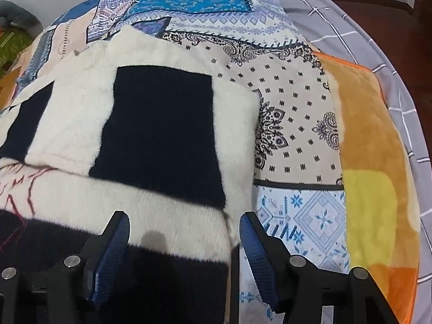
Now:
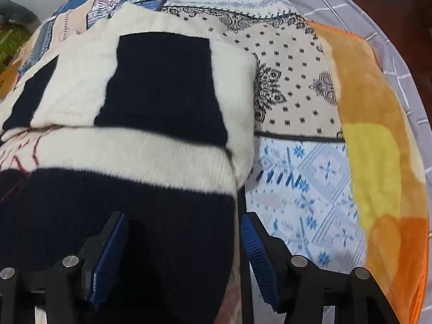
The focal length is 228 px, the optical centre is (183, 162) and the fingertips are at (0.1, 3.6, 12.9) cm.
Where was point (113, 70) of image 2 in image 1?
[110, 111]
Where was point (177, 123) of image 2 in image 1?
[174, 182]
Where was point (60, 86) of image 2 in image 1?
[55, 121]
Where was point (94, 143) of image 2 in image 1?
[90, 198]
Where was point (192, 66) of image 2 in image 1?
[192, 109]
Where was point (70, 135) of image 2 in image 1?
[65, 182]
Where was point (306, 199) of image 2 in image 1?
[299, 251]
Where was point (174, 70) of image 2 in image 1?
[173, 116]
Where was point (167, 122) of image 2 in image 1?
[164, 181]
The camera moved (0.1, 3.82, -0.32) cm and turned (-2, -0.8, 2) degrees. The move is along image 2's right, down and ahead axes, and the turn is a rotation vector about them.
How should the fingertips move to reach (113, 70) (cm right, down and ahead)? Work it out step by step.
Same point in image 1: (110, 111)
Lens distortion: too large to triangulate
Depth by eye ≈ 20.4 cm
Right of the camera ≈ -6.8 cm
Down from the camera ≈ -9.1 cm
Offset = (right, down, depth) - fingertips = (-6.8, -9.1, 20.4) - (0.1, 3.6, 12.9) = (-6.9, -12.7, 7.5) cm
Is that point where the fingertips would close? no
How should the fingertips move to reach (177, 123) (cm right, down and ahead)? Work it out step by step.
Same point in image 1: (174, 182)
Lens distortion: small
Corrected for the turn = (174, 182) rotated by (2, 0.8, -2) degrees = (178, 174)
Disparity in y = 174 - 123 = 51 px
Pixels from centre = 174 - 162 = 12 px
Depth = (focal length · move down - pixels from centre · move ahead) / disparity = (228 · 3.82 - 12 · (-0.32)) / 51 = (870.96 - (-3.84)) / 51 = 874.8 / 51 = 17.2 cm
Right of the camera = (x - centre x) · depth / focal length = (177 - 183) · 17.2 / 228 = -0.5 cm
Down from the camera = (y - centre y) · depth / focal length = (123 - 162) · 17.2 / 228 = -2.9 cm
Offset = (right, down, depth) - fingertips = (-0.5, -2.9, 17.2) - (0.1, 3.6, 12.9) = (-0.6, -6.5, 4.3) cm
Is that point where the fingertips would close? no
